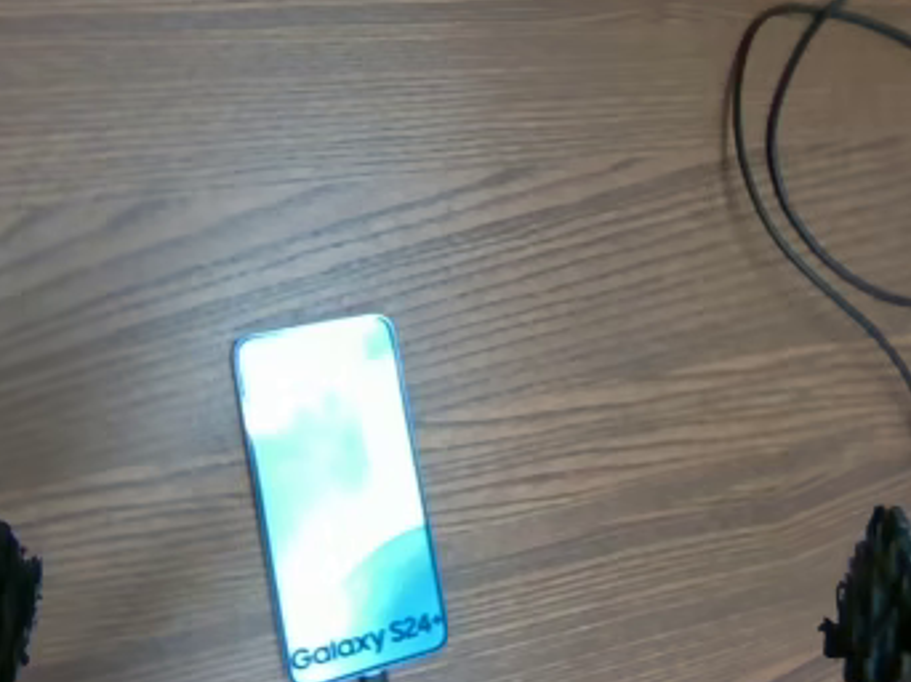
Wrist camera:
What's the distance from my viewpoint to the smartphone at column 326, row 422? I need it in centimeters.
40.3 cm.

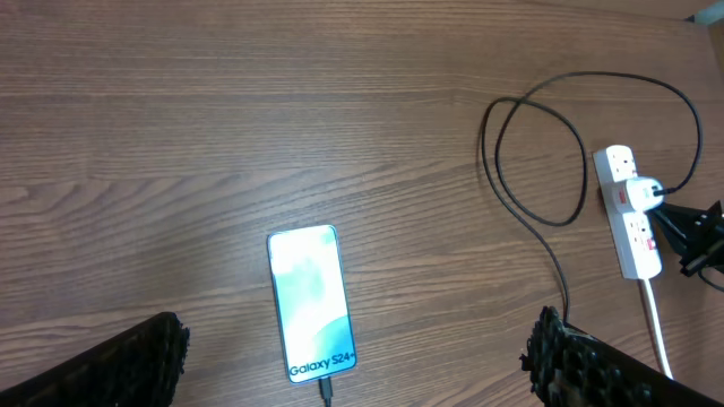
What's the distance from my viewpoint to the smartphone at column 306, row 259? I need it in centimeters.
40.4 cm.

